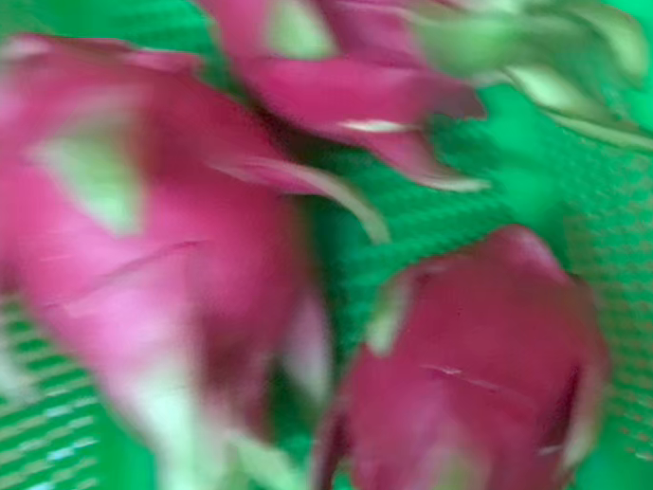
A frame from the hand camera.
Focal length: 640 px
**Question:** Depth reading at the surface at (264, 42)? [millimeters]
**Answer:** about 252 millimeters

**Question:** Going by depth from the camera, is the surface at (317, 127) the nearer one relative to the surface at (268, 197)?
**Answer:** nope

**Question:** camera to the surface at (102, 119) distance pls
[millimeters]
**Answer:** about 209 millimeters

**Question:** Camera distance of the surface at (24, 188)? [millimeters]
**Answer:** about 219 millimeters

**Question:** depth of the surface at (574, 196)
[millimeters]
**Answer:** about 281 millimeters

